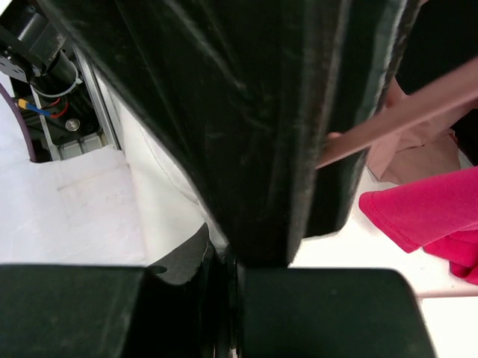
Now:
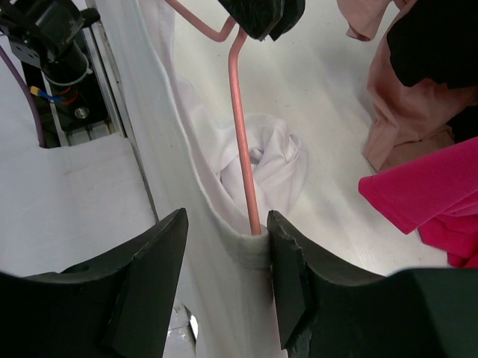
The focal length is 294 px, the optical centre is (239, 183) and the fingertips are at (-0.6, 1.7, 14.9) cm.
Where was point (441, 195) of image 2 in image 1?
[446, 220]
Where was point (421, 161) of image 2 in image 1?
[425, 185]
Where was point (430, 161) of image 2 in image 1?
[435, 186]
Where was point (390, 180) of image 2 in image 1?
[392, 199]
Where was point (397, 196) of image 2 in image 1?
[399, 217]
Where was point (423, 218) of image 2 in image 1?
[427, 240]
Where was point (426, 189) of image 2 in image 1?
[429, 213]
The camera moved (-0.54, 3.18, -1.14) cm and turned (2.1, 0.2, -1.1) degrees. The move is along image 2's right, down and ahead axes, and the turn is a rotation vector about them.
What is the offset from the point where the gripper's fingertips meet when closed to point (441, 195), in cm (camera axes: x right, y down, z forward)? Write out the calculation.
Same point in image 1: (446, 220)
Lens distortion: small
With the camera's turn undone = (446, 220) rotated by (-2.1, -0.2, 1.1) degrees = (445, 235)
Disparity in y = 235 − 195 = 40 px
Pixels from centre = 235 − 183 = 52 px
Depth = (focal length × move down − pixels from centre × move ahead) ÷ disparity = (294 × 3.18 − 52 × (-1.14)) ÷ 40 = (934.92 − (-59.28)) ÷ 40 = 994.2 ÷ 40 = 24.9 cm
Right of the camera ≈ 17.4 cm
Down from the camera ≈ 1.0 cm
Offset = (right, down, depth) − fingertips = (17.4, 1.0, 24.9) − (-0.6, 1.7, 14.9) = (18.0, -0.7, 10.0) cm
Between the fingers? no
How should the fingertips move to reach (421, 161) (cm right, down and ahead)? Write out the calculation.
Same point in image 1: (425, 185)
Lens distortion: small
With the camera's turn undone = (425, 185) rotated by (-2.1, -0.2, 1.1) degrees = (424, 199)
Disparity in y = 199 − 161 = 38 px
Pixels from centre = 199 − 183 = 16 px
Depth = (focal length × move down − pixels from centre × move ahead) ÷ disparity = (294 × 3.18 − 16 × (-1.14)) ÷ 38 = (934.92 − (-18.24)) ÷ 38 = 953.16 ÷ 38 = 25.1 cm
Right of the camera ≈ 15.8 cm
Down from the camera ≈ -1.9 cm
Offset = (right, down, depth) − fingertips = (15.8, -1.9, 25.1) − (-0.6, 1.7, 14.9) = (16.4, -3.6, 10.2) cm
Between the fingers? no
